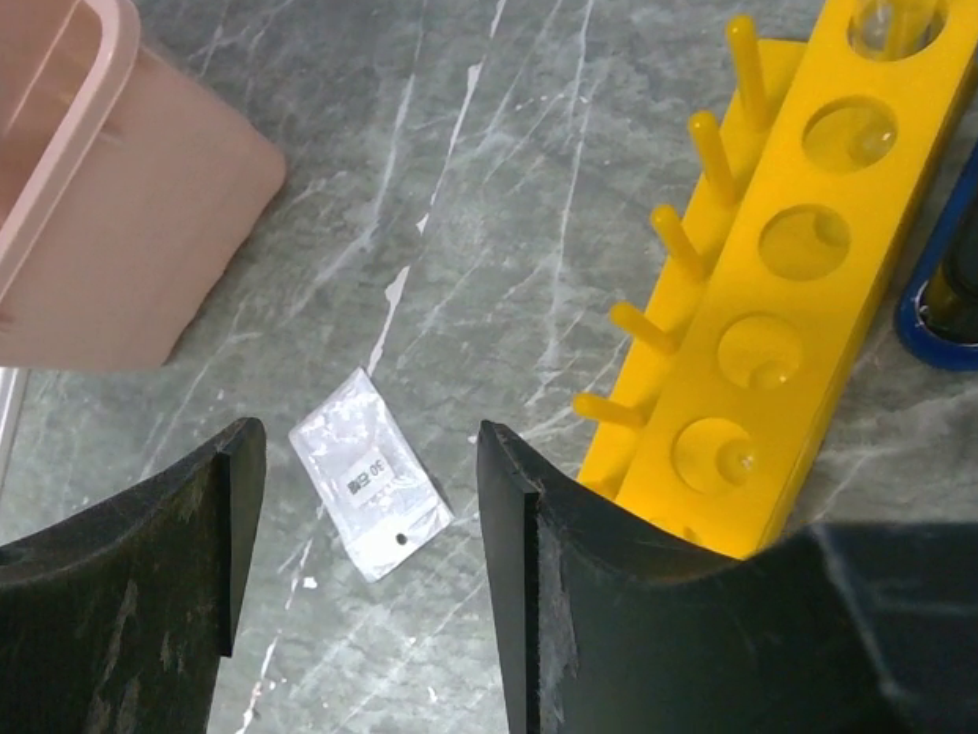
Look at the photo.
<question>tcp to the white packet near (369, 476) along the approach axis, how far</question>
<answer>roughly 9.6 centimetres</answer>
